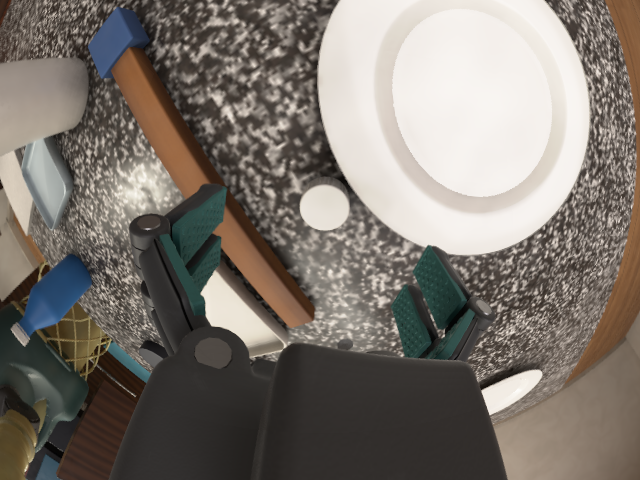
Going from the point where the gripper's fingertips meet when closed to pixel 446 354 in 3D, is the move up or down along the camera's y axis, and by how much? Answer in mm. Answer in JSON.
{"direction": "down", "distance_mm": 27}

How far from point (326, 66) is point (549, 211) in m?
0.233

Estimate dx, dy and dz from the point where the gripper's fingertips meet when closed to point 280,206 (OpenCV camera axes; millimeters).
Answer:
(-32, -36, 64)

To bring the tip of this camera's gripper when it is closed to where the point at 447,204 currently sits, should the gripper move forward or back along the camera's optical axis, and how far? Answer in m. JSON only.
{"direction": "forward", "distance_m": 0.039}

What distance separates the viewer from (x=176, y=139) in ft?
0.508

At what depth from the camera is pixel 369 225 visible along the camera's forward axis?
204 millimetres

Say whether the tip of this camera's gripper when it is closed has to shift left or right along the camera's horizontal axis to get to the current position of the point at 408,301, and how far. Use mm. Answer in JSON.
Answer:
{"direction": "right", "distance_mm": 52}

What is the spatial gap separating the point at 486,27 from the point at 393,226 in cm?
18.5

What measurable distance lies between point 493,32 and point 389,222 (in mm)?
184

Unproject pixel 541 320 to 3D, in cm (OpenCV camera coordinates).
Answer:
(34.8, 12.6, 26.0)

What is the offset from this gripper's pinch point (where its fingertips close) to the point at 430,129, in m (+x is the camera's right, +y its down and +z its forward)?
(0.081, -0.089, 0.020)

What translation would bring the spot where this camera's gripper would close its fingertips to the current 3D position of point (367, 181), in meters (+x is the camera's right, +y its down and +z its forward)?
(0.034, -0.050, 0.032)

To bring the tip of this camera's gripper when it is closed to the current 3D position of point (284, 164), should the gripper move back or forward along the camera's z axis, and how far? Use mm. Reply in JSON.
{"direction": "forward", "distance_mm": 47}

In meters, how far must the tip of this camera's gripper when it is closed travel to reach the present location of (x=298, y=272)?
0.102

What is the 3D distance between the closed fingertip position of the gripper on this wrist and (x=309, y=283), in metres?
0.109

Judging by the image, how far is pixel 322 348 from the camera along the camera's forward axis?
0.028 meters

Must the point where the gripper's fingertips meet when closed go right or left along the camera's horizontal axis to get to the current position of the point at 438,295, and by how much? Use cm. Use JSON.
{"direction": "right", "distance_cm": 5.8}

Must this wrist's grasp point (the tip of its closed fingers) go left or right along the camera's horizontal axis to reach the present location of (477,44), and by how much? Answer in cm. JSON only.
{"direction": "right", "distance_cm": 11.8}

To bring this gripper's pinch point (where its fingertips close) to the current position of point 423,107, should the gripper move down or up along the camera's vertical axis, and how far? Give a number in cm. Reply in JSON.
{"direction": "up", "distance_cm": 10.3}

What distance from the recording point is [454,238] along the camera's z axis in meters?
0.185
